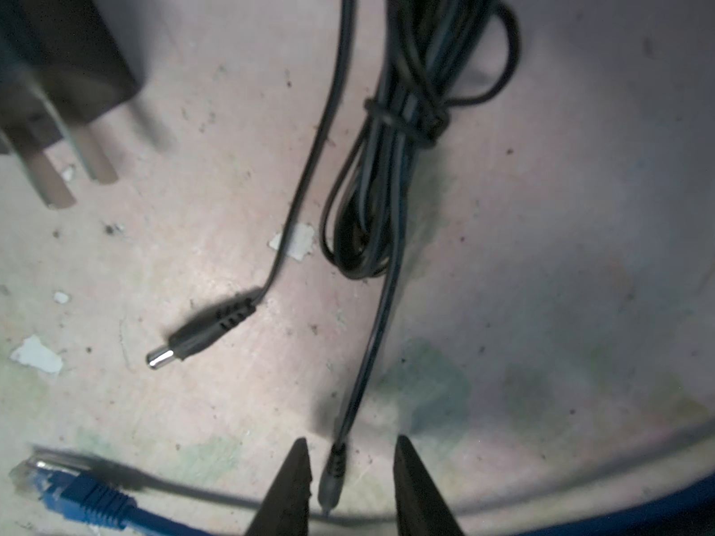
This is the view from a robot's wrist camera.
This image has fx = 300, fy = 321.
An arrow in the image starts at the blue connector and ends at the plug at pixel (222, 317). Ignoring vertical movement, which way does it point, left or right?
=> right
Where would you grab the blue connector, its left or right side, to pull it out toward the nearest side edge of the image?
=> left
